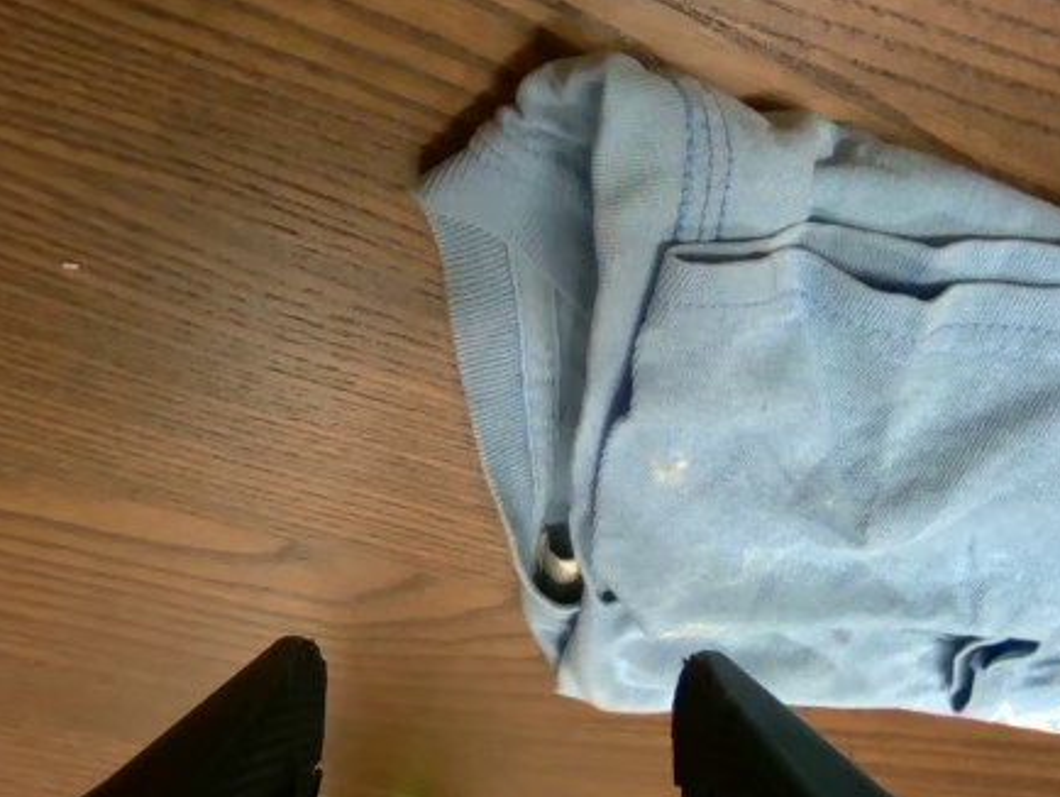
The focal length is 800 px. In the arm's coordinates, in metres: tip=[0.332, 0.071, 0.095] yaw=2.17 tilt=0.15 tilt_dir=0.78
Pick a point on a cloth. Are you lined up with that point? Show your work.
Cloth: at (880, 404)
Where the gripper would land: (490, 288)
Gap right in the picture ≈ 0.088 m
Gap up in the picture ≈ -0.019 m
Picture right, in the arm's axes = (cos(yaw), sin(yaw)) = (cos(2.17), sin(2.17)) = (-0.564, 0.826)
Picture up, in the arm's axes = (-sin(yaw), cos(yaw)) = (-0.826, -0.564)
Move = gap right * picture right + gap up * picture up = 0.088 * (-0.564, 0.826) + (-0.019) * (-0.826, -0.564) = (-0.034, 0.083) m
Target = tip + move = (0.332, 0.071) + (-0.034, 0.083) = (0.298, 0.154) m
Distance to move = sqrt((-0.034)^2 + 0.083^2) = 0.090 m
Lined up (within 0.02 m)? 0.090 >= 0.02, so no
